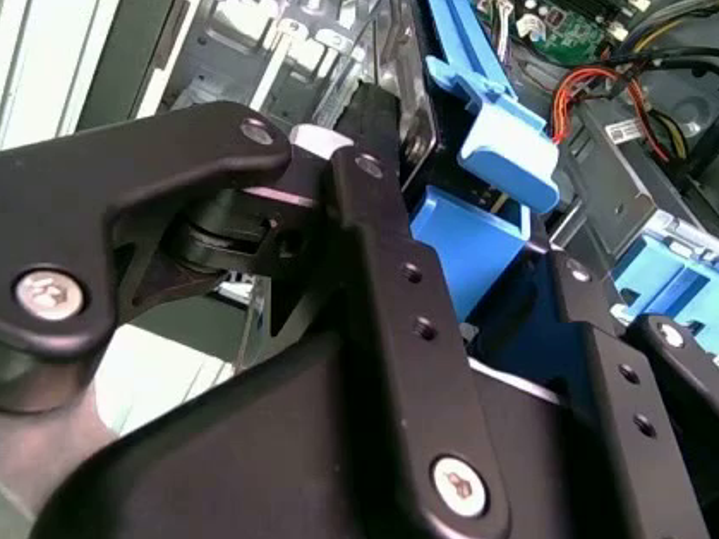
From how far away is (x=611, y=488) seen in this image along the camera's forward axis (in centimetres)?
7.7

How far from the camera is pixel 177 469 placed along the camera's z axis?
2.44 inches

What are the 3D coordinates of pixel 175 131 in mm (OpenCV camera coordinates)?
(-26, -20, 97)

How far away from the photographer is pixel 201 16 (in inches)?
16.51

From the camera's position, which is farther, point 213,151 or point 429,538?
point 213,151

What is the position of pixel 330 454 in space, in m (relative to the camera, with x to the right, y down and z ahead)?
(-0.003, 0.018, 0.071)

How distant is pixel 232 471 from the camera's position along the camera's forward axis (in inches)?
2.52

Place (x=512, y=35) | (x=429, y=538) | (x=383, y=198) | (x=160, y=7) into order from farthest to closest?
(x=512, y=35), (x=160, y=7), (x=383, y=198), (x=429, y=538)

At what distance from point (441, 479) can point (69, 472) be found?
0.035 metres

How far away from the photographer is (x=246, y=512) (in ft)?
0.202

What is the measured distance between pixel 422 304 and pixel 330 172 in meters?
0.034

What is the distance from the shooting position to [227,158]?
0.319 ft

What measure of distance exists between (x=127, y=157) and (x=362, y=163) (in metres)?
0.040

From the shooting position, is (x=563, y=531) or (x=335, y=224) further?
(x=335, y=224)

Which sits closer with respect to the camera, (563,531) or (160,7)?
(563,531)

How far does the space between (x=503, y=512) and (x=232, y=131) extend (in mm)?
67

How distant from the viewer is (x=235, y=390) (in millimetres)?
73

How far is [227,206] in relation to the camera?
10.0 cm

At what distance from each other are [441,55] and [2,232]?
12.4 cm

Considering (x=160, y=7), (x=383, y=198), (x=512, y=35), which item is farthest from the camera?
(x=512, y=35)

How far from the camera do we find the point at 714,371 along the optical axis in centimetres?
11.3

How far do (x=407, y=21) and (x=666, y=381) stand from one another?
0.122 m

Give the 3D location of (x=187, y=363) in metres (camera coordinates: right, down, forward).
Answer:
(-0.148, 0.080, 0.599)
